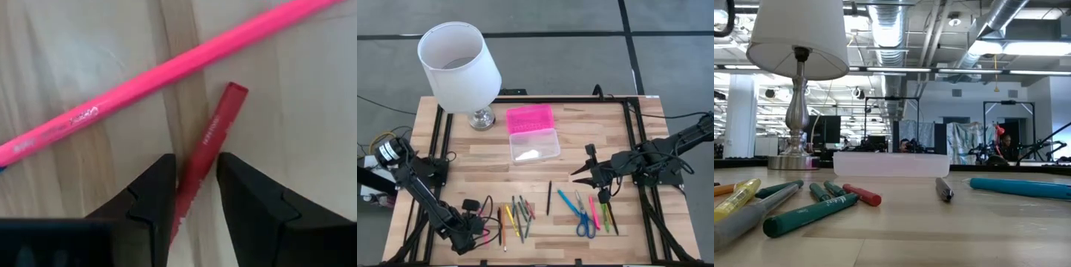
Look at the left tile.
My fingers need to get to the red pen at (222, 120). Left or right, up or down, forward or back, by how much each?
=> right by 0.005 m; up by 0.025 m; back by 0.014 m
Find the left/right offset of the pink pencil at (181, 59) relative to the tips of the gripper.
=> left by 0.008 m
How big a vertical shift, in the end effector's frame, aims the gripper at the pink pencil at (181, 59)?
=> up by 0.044 m
